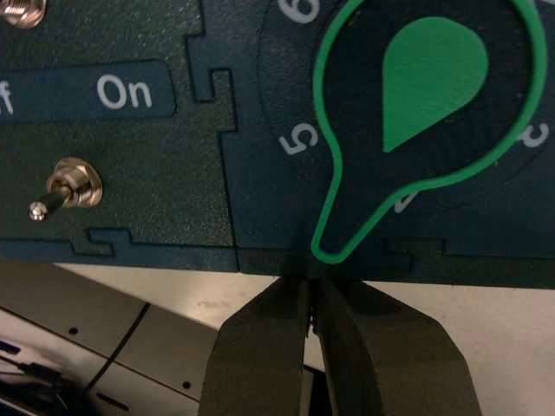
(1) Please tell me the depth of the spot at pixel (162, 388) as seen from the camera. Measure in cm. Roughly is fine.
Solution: about 43 cm
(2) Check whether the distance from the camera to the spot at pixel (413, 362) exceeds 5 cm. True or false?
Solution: true
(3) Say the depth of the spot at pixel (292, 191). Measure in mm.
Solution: about 102 mm
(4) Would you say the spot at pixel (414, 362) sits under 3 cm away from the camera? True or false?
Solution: false
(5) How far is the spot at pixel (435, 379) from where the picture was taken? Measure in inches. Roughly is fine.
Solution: about 3 in
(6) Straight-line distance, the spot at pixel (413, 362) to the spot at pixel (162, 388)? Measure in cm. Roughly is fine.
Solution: about 44 cm
